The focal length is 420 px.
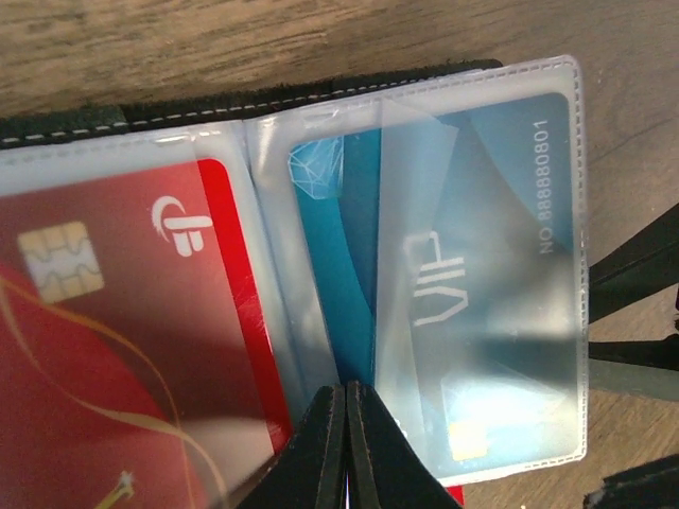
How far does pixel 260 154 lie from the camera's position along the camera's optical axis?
7.7 cm

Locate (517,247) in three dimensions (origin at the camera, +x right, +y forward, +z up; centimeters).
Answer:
(3.7, 8.8, 0.2)

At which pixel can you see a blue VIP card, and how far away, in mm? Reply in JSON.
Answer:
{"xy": [488, 265], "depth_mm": 88}

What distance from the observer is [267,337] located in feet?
0.27

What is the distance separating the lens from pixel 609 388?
0.12 metres

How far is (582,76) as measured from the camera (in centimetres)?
14.3

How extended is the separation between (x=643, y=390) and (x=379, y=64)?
4.46 inches

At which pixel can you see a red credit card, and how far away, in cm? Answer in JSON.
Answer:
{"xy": [106, 318], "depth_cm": 6.9}

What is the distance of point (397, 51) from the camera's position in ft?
0.33

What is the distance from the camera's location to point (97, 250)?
67 millimetres

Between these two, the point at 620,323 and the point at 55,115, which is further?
the point at 620,323

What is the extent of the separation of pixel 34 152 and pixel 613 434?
23.8cm

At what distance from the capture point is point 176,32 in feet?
0.25

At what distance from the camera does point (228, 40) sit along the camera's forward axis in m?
0.08

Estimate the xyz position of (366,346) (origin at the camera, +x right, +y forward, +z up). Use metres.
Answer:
(0.005, 0.089, -0.019)

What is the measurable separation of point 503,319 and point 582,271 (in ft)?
0.07

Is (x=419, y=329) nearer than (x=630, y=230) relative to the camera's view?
Yes

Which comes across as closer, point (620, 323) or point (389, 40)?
point (389, 40)

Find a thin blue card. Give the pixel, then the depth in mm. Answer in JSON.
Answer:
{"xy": [334, 255], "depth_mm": 84}
